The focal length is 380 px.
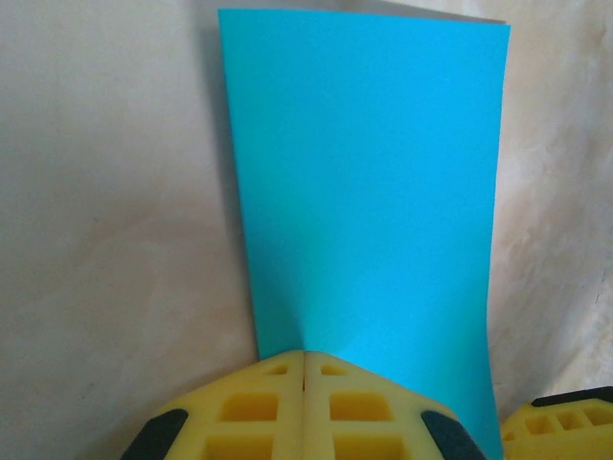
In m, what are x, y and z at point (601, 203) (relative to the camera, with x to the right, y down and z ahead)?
(0.157, -0.015, 0.194)

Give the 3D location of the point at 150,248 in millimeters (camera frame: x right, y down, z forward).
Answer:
(-27, 3, 67)

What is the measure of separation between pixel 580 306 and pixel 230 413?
225 millimetres

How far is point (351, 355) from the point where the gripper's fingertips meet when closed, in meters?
0.02

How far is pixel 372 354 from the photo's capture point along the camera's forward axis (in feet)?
0.37

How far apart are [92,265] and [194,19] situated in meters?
0.04

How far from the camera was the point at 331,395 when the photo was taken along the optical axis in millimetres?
71

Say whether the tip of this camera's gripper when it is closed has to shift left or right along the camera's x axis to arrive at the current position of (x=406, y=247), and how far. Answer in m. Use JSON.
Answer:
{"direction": "right", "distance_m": 0.030}

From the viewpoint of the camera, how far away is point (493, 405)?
0.538ft

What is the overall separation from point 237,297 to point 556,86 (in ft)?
0.47

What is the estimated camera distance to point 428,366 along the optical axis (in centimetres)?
13.2

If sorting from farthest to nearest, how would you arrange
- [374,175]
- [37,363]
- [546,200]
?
[546,200]
[374,175]
[37,363]

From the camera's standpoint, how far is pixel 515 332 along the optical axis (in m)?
0.17

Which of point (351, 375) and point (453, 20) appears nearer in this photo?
point (351, 375)

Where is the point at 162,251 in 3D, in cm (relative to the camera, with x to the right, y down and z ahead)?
(-2.5, 0.3, 6.9)

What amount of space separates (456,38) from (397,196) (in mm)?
45

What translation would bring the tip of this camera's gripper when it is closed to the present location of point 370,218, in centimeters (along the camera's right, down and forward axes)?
(1.7, -3.8, 0.4)

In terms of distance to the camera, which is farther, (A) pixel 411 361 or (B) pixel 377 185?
(A) pixel 411 361

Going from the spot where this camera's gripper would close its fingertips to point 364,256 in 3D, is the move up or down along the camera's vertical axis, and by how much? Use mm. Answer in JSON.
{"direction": "up", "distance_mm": 28}

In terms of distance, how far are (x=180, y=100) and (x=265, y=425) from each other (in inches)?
2.21

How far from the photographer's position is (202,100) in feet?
0.22

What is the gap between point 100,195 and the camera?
0.199ft

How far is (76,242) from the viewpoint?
0.06 meters

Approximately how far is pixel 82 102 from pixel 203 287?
1.50 inches

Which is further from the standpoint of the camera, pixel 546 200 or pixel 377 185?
pixel 546 200

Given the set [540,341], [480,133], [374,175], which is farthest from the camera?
[540,341]

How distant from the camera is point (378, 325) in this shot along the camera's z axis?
110mm
